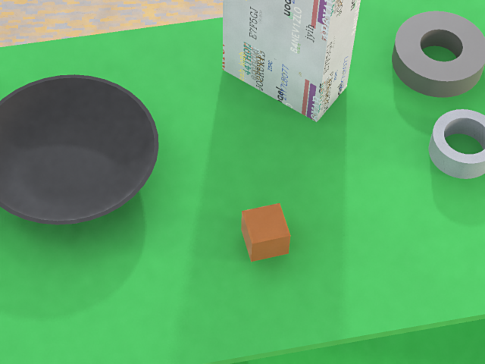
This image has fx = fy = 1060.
Input: Report the depth value at the block at (x=265, y=232).
Output: Roughly 69.2 centimeters
Input: depth from camera for the surface at (x=451, y=151)
Output: Roughly 74.0 centimeters
Input: distance camera the bowl at (x=73, y=149)
Output: Roughly 75.3 centimeters
Input: the depth at the surface at (x=20, y=32)?
Output: Roughly 243.1 centimeters
